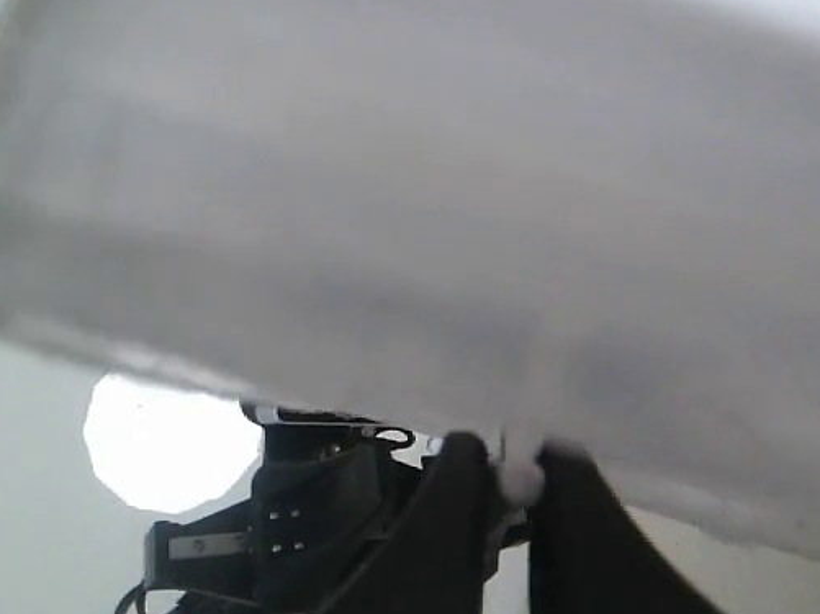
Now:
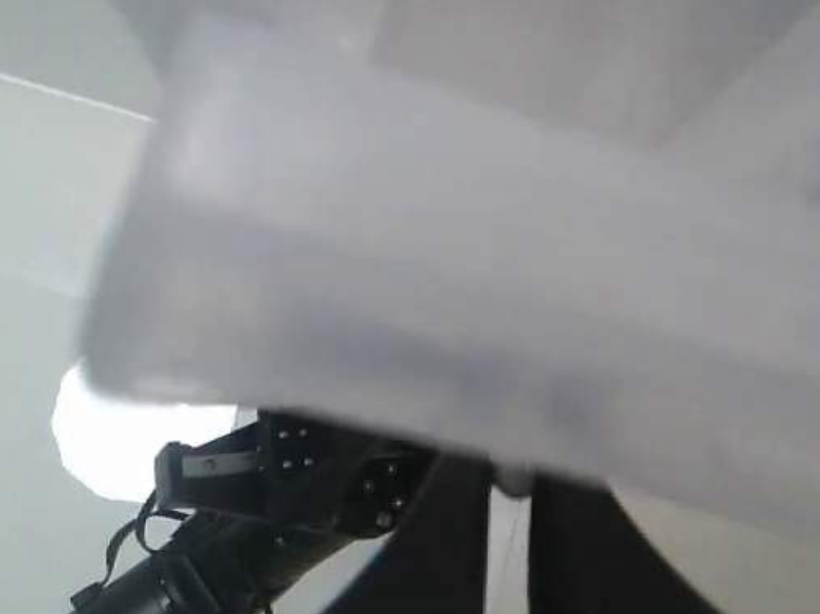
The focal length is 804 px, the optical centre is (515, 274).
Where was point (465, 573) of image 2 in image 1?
on the gripper
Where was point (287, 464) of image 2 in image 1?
[276, 547]
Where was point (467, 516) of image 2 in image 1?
on the gripper
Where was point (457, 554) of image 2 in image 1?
on the gripper
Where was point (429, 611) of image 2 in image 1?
on the gripper
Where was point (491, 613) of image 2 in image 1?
on the gripper
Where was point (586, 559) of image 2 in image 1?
on the gripper
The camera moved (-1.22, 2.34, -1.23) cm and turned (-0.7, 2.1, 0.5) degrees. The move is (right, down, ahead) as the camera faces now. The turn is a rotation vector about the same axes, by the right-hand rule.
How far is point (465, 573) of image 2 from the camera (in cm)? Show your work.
Same point in image 1: it moves with the camera, so can't triangulate
Estimated depth: about 8.0 cm
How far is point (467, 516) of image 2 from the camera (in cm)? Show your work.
Same point in image 1: it moves with the camera, so can't triangulate
Estimated depth: about 9.1 cm
